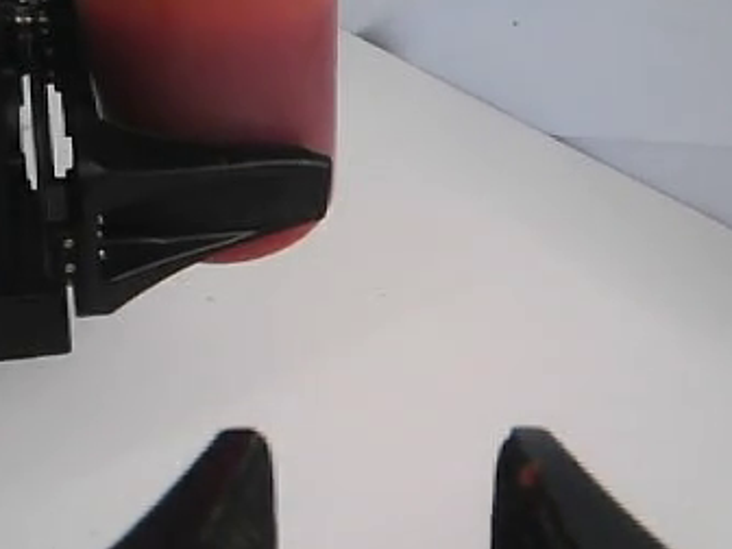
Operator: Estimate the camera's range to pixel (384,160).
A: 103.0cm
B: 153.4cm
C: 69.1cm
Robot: C
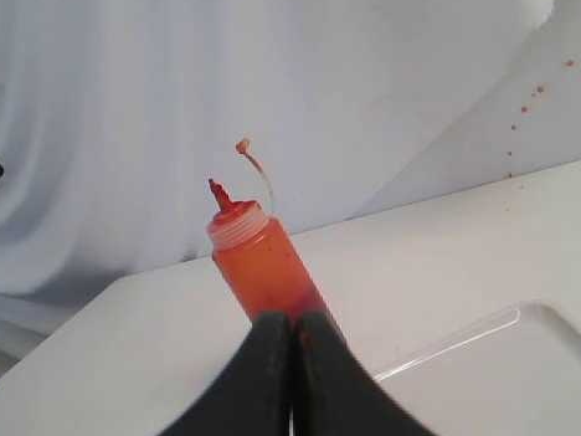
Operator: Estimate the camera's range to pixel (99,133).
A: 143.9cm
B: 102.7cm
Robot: B
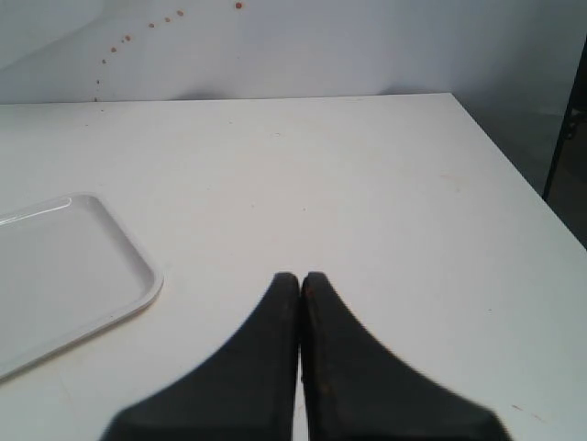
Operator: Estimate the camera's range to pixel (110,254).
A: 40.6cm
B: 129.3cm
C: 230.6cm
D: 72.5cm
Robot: A
